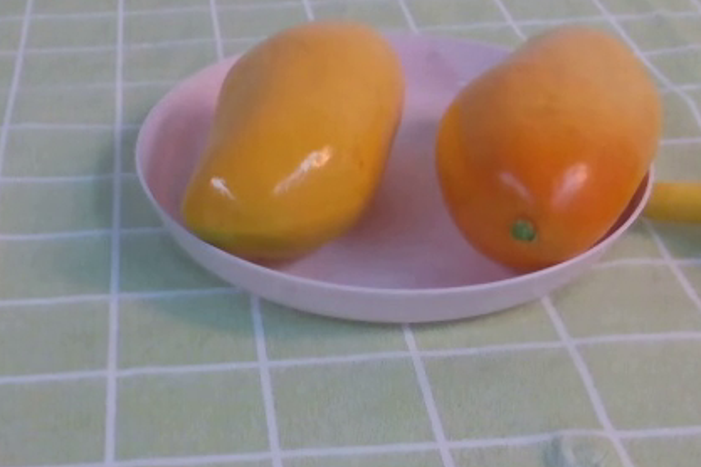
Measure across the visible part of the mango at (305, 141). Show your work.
Physical size ≈ 6.2 cm
Endpoints: (216, 110), (384, 169)
Size in the image = √((384 - 216)² + (169 - 110)²) = 178 px
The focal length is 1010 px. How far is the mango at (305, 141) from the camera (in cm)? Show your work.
Depth = focal length · physical size / size in the image = 1010 · 6.2 / 178 = 35.2 cm
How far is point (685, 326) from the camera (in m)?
0.33
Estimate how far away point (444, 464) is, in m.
0.29
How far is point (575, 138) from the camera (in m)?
0.31
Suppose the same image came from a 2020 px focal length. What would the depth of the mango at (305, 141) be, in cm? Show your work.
Depth = focal length · physical size / size in the image = 2020 · 6.2 / 178 = 70.4 cm
